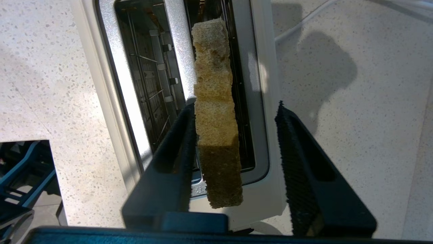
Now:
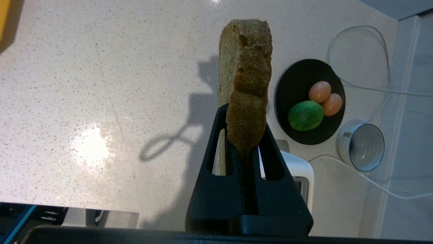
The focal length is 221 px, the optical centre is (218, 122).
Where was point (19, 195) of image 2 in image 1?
out of view
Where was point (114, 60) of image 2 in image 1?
out of view
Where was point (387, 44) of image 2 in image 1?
out of view
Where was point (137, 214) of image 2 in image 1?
[47, 141]
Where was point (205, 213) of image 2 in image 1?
on the gripper
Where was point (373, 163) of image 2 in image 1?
out of view
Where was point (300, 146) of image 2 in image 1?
out of view
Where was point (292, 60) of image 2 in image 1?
out of view
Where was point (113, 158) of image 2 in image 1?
out of view
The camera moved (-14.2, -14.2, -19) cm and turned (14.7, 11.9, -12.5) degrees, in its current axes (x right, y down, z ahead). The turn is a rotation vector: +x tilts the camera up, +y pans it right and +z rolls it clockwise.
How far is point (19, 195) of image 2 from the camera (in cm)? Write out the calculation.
Same point in image 1: out of view, so can't triangulate
Depth by eye ≈ 36.1 cm
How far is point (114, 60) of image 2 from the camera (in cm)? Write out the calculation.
Same point in image 1: out of view, so can't triangulate
Depth by eye ≈ 39.8 cm
